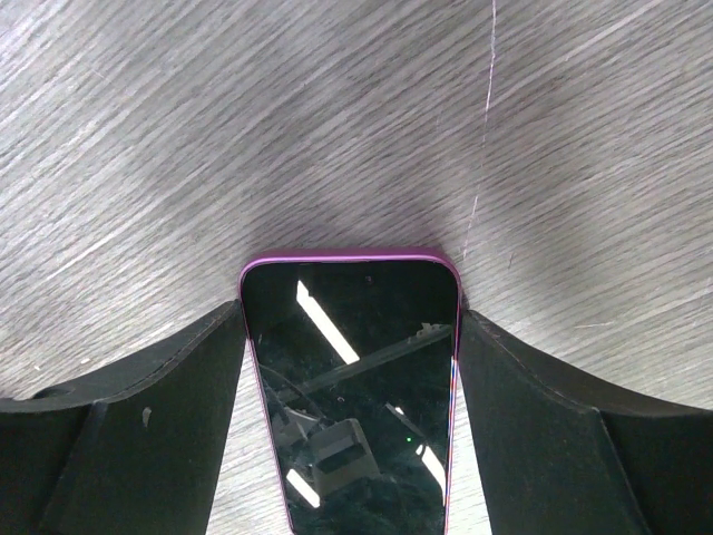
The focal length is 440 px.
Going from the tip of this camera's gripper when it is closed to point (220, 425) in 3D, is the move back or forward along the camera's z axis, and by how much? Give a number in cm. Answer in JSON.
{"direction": "back", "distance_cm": 2.8}

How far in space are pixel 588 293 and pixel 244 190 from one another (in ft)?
0.38

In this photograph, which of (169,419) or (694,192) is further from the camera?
(694,192)

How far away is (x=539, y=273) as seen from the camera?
0.14 metres

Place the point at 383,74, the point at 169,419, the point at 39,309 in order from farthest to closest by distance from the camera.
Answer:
the point at 39,309 → the point at 383,74 → the point at 169,419

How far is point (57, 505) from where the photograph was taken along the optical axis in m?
0.06

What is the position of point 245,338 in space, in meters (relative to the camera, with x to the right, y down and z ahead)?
(-0.038, 0.024, 0.147)

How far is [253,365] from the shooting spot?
0.539ft

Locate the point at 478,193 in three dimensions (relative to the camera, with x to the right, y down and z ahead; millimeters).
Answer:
(36, -22, 132)

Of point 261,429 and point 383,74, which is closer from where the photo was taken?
point 383,74

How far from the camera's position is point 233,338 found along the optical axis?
0.13 m

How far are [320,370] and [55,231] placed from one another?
102 millimetres

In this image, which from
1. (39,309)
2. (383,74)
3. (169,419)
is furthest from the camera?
(39,309)

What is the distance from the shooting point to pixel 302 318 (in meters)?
0.14

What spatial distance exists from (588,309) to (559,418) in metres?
0.09

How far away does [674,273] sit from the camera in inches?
5.49

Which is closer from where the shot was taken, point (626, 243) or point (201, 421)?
point (201, 421)

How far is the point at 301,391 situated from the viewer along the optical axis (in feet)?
0.52

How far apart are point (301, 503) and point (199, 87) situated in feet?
0.54

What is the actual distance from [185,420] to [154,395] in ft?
0.06

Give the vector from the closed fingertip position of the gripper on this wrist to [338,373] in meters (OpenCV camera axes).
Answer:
(-0.004, 0.020, 0.004)

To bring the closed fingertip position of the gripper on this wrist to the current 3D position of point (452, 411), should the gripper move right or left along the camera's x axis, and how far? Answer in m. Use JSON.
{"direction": "right", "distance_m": 0.037}

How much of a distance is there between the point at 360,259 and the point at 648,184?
0.09 meters

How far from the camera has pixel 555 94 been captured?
11.9 cm

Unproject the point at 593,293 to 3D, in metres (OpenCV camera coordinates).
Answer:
(0.078, 0.009, 0.144)

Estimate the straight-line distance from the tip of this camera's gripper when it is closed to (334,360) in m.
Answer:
0.02

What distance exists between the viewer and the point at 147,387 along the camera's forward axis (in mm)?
80
